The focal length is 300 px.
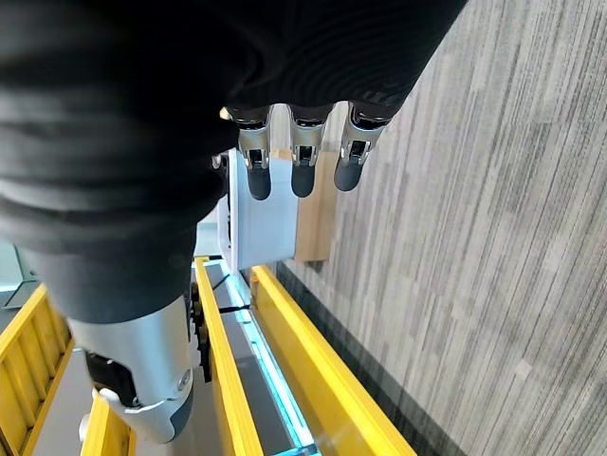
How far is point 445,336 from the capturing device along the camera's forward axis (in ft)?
2.294

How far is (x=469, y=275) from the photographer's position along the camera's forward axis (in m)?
0.628

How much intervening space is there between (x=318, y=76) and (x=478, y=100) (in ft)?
2.143

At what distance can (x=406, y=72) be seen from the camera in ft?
0.242

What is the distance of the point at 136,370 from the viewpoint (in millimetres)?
72

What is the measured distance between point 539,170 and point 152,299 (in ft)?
2.059

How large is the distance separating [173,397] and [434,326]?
30.08 inches

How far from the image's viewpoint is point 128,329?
0.217 feet

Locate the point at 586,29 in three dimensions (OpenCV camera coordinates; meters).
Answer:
(0.423, -0.302, 0.411)

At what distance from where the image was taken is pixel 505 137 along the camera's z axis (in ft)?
1.754

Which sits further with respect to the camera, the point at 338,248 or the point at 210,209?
the point at 338,248

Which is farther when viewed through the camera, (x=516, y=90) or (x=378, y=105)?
(x=516, y=90)

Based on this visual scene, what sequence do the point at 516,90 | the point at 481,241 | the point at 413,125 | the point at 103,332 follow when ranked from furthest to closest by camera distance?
the point at 413,125 > the point at 481,241 > the point at 516,90 > the point at 103,332

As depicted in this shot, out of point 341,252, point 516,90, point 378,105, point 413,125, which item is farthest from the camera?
point 341,252

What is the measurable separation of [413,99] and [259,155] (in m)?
0.688

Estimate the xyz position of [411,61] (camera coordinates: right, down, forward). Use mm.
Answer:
(29, -42, 70)

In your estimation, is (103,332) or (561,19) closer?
(103,332)

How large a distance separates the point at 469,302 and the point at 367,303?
13.91 inches

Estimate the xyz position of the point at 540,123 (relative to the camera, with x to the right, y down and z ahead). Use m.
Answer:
(0.405, -0.191, 0.482)

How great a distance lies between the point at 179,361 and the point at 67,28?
0.235 ft

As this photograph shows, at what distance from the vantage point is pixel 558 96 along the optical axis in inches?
17.94

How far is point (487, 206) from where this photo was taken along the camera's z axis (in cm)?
57.9

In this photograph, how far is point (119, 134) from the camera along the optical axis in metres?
0.047
